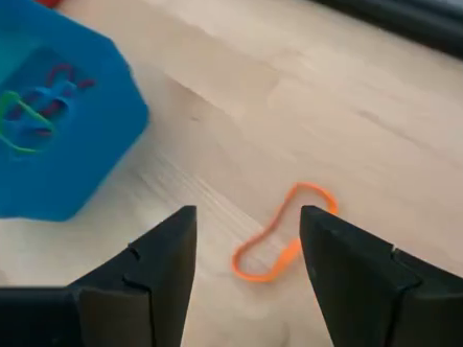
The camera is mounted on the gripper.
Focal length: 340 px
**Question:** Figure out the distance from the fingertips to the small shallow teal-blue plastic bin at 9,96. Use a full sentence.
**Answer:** The gap from the gripper tips to the small shallow teal-blue plastic bin at 9,96 is around 0.287 meters.

